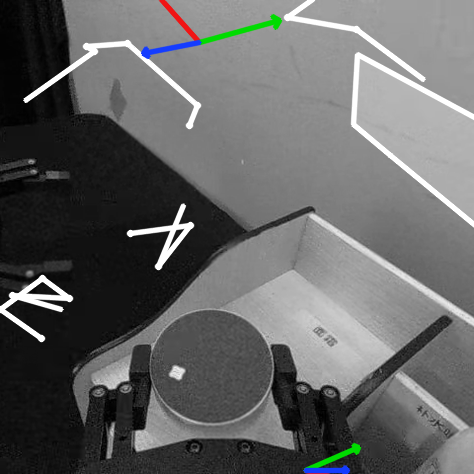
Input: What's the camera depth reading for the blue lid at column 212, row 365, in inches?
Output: 5.8 inches
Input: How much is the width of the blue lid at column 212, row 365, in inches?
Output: 1.8 inches
